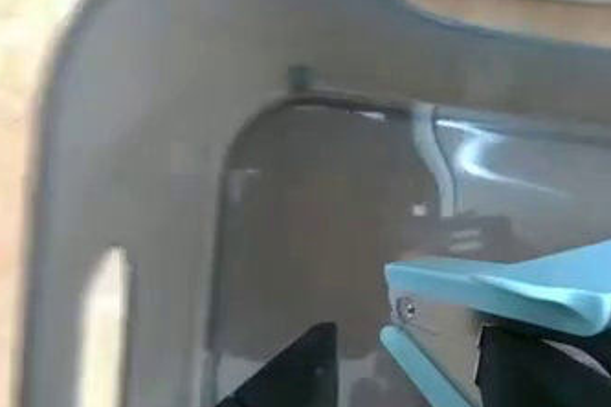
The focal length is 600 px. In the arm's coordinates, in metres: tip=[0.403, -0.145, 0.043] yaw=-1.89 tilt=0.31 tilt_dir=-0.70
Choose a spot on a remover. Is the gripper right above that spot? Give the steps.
Remover: pixel (522, 305)
Where the gripper would land: (398, 334)
Error right in the picture ≈ 0.016 m
Error up in the picture ≈ 0.009 m
Picture right, in the arm's axes = (cos(yaw), sin(yaw)) = (cos(-1.89), sin(-1.89)) = (-0.314, -0.949)
Picture up, in the arm's axes = (-sin(yaw), cos(yaw)) = (0.949, -0.314)
Move = error right × picture right + error up × picture up = 0.016 × (-0.314, -0.949) + 0.009 × (0.949, -0.314) = (0.004, -0.018) m
Goal = tip + move = (0.403, -0.145) + (0.004, -0.018) = (0.407, -0.163) m
Distance to move = √(0.004² + (-0.018)²) = 0.018 m
Lined up (within 0.02 m)? 0.018 < 0.02, so yes
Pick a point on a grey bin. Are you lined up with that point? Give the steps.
Grey bin: pixel (127, 147)
Where the gripper would land: (398, 334)
Error right in the picture ≈ -0.059 m
Error up in the picture ≈ 0.039 m
Picture right, in the arm's axes = (cos(yaw), sin(yaw)) = (cos(-1.89), sin(-1.89)) = (-0.314, -0.949)
Picture up, in the arm's axes = (-sin(yaw), cos(yaw)) = (0.949, -0.314)
Move = error right × picture right + error up × picture up = -0.059 × (-0.314, -0.949) + 0.039 × (0.949, -0.314) = (0.056, 0.044) m
Goal = tip + move = (0.403, -0.145) + (0.056, 0.044) = (0.459, -0.101) m
Distance to move = √(0.056² + 0.044²) = 0.071 m
Lined up (within 0.02 m)? 0.071 ≥ 0.02, so no
